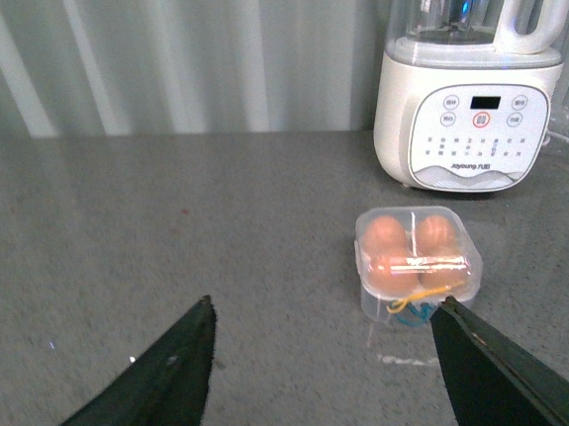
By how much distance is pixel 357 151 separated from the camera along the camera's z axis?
0.67m

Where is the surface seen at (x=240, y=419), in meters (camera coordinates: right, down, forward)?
(-0.031, 0.147, 0.274)

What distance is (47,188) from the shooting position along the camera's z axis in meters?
0.60

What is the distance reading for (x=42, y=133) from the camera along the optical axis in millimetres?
789

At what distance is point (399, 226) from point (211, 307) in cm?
29.9

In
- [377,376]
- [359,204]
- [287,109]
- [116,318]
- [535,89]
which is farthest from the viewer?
[287,109]

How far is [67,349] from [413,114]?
43.1 centimetres

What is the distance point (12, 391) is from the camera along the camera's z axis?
29.9cm

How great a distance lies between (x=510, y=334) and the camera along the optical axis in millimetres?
330

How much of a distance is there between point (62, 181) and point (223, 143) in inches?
10.69

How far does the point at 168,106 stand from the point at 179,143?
0.08m

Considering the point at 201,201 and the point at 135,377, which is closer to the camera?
the point at 135,377

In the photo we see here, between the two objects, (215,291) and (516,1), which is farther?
(516,1)

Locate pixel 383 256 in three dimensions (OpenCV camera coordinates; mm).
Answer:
(83, 37, 330)

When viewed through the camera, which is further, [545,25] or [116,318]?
[545,25]

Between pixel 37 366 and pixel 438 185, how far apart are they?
467 millimetres

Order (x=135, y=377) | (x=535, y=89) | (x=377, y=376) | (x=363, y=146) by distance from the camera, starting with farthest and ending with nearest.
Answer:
(x=363, y=146) > (x=535, y=89) > (x=377, y=376) > (x=135, y=377)

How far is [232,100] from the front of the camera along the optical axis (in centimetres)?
73.9

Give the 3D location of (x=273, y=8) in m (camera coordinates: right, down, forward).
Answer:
(-0.018, -0.335, 0.656)

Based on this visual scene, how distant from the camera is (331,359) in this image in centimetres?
31.4

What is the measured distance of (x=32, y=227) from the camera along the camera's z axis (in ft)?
1.66

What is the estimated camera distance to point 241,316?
14.11 inches

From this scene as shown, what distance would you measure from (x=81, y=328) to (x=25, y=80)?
1.946 feet
